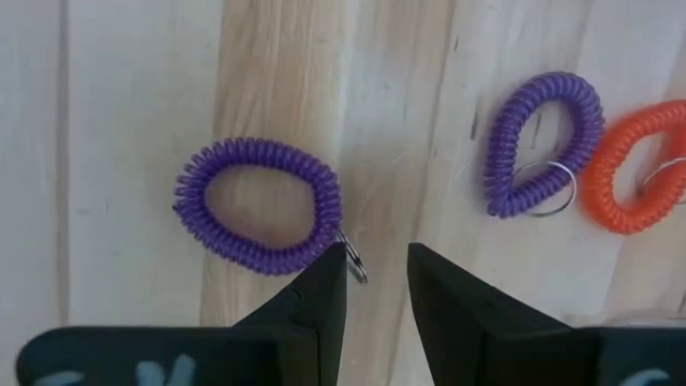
Could you estimate how far the purple coil @ (x=239, y=151) is from the camera? Round it.
Answer:
0.12 metres
Can I get the width of the purple coil @ (x=239, y=151)? Round it.
Answer:
0.06 metres
